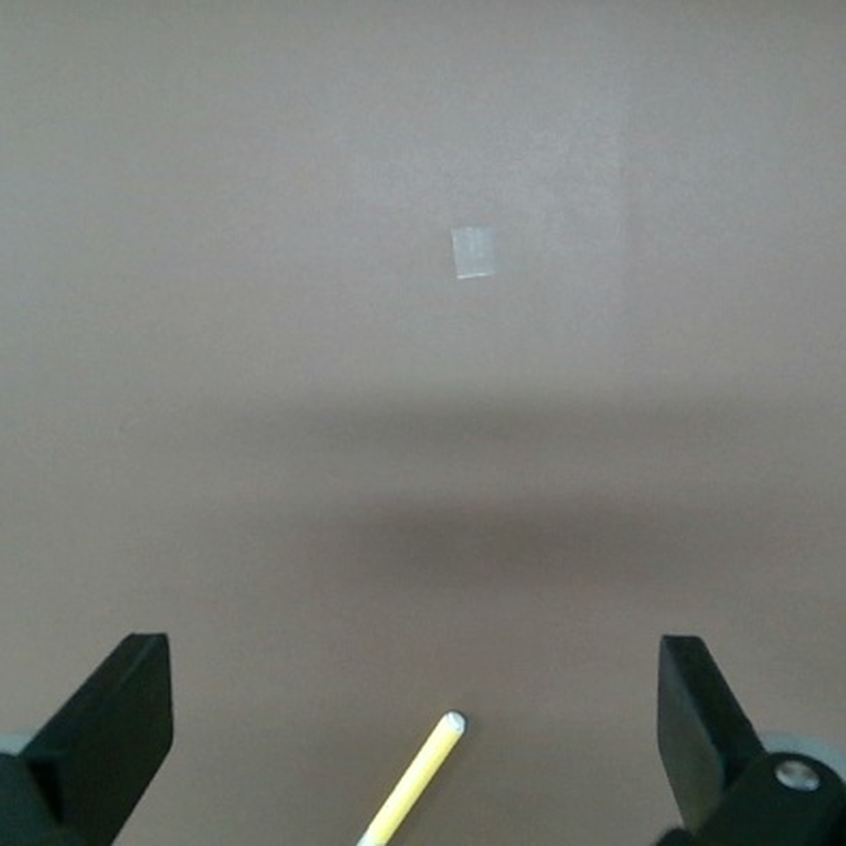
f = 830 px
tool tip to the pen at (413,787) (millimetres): 423
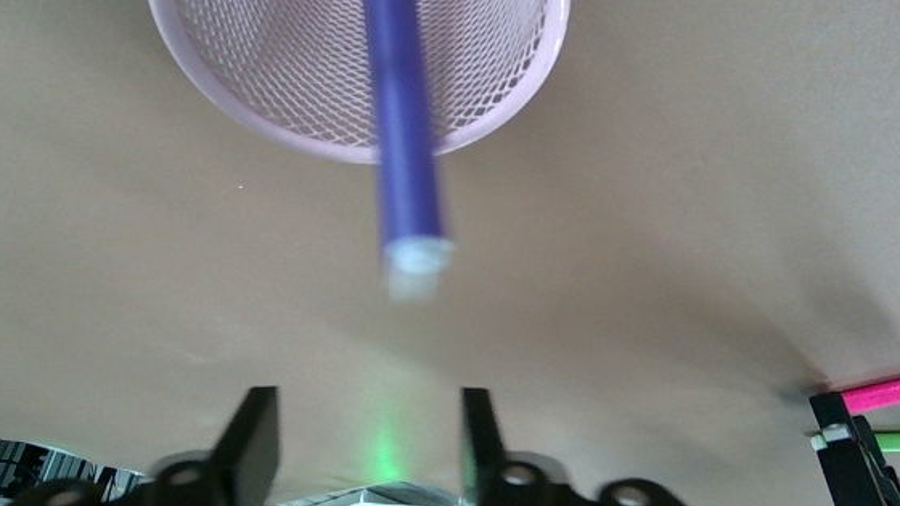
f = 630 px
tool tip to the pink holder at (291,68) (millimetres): 98
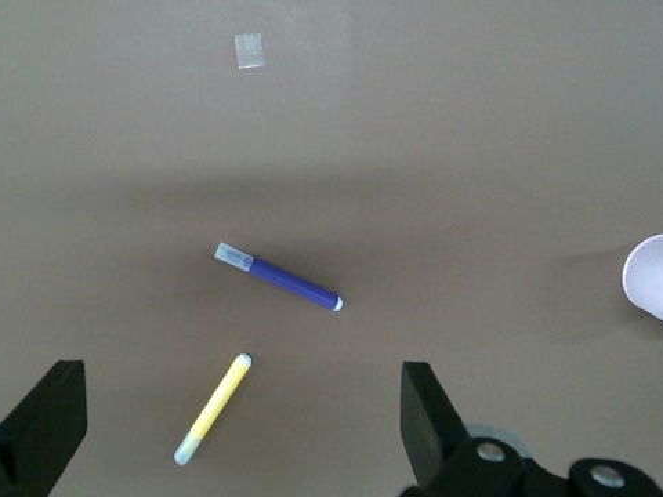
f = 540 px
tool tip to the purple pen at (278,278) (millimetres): 350
